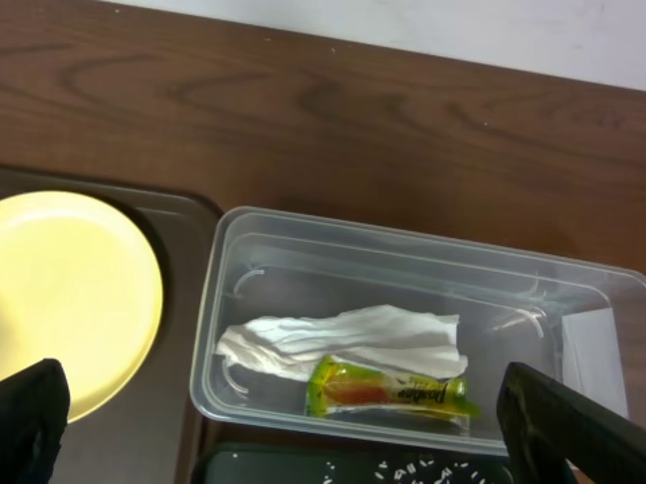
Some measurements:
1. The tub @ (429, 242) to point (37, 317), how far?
~30.3 centimeters
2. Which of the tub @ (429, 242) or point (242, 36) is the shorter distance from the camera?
the tub @ (429, 242)
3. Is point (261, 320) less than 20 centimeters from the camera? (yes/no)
no
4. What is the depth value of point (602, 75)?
~55.3 centimeters
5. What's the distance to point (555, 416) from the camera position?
~8.1 centimeters
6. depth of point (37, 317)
~32.1 centimeters
